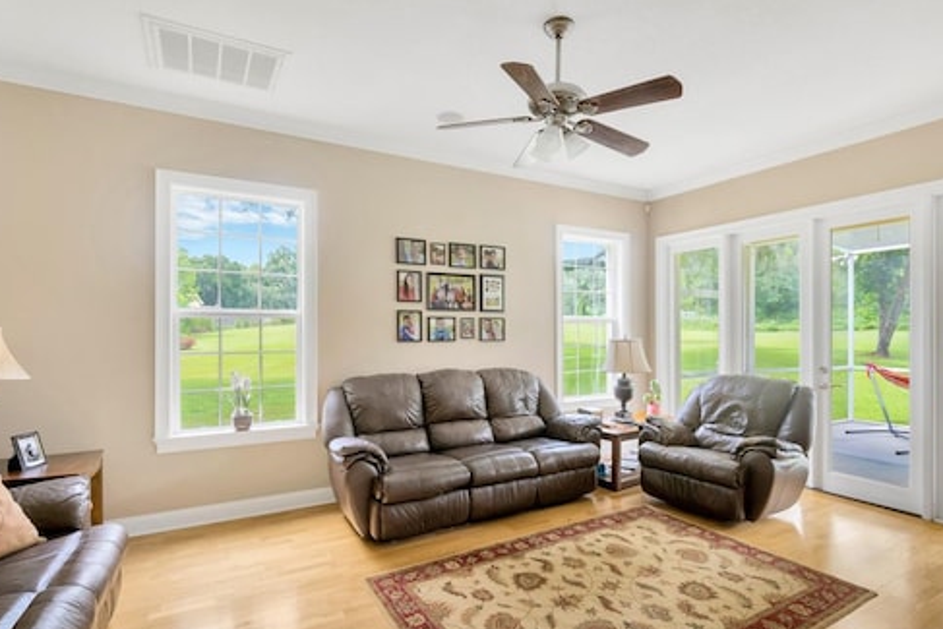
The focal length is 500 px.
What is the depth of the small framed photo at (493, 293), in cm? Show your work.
Edge pixels: (492, 273), (492, 312)
True size ≈ 36.6 cm
Apparent size = 312 − 273 = 39 px
Distance = focal length × true size / apparent size = 500 × 36.6 / 39 = 469.2 cm
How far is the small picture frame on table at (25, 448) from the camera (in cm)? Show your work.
Edge pixels: (28, 431), (28, 471)
True size ≈ 21.6 cm
Apparent size = 471 − 431 = 40 px
Distance = focal length × true size / apparent size = 500 × 21.6 / 40 = 270.0 cm
